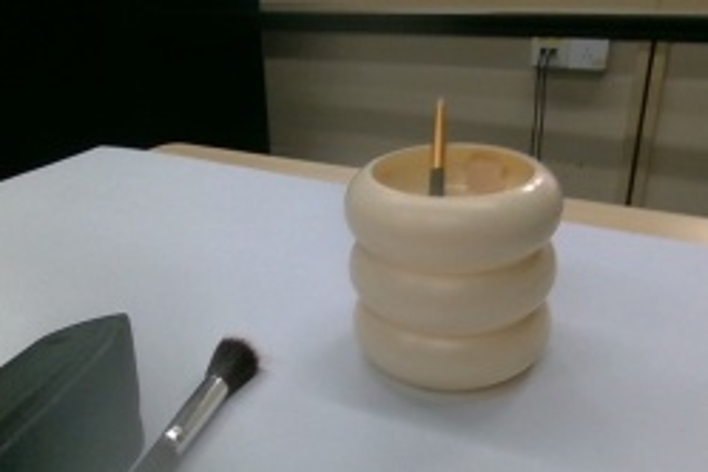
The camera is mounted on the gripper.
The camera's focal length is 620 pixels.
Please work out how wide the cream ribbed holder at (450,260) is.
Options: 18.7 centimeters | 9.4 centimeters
9.4 centimeters
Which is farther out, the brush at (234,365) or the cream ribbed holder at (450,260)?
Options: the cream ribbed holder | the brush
the brush
